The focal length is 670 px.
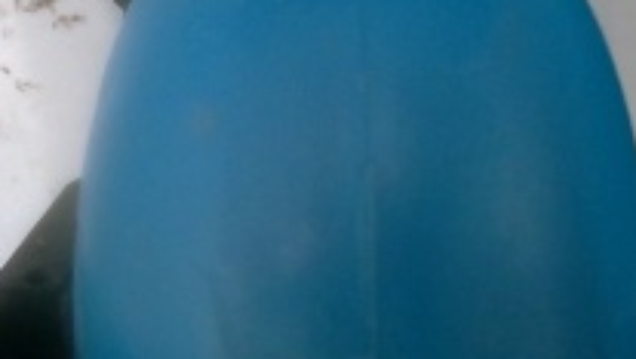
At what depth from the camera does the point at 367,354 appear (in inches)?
2.46

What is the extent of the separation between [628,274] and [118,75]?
58 millimetres

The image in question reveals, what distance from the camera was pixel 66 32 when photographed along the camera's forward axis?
27.8 cm

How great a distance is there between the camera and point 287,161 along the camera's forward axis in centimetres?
6.5

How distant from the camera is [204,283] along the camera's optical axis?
64 millimetres

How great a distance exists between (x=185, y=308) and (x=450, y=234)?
1.04 inches

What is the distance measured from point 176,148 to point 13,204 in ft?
0.894

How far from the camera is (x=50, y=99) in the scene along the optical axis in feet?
0.945

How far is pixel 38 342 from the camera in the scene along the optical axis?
0.249ft

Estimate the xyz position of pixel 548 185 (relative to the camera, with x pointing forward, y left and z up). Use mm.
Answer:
(67, -22, -1)

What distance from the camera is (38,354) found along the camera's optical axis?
0.076 metres

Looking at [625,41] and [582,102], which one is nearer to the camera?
[582,102]

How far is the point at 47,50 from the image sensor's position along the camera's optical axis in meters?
0.281

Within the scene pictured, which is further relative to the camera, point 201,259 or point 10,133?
point 10,133

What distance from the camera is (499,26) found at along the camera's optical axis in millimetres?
69

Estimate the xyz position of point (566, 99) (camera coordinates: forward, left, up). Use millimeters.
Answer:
(69, -24, 8)

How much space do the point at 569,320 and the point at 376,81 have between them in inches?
1.16

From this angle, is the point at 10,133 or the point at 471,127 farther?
the point at 10,133

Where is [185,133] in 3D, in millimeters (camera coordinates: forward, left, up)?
(67, 13, 5)
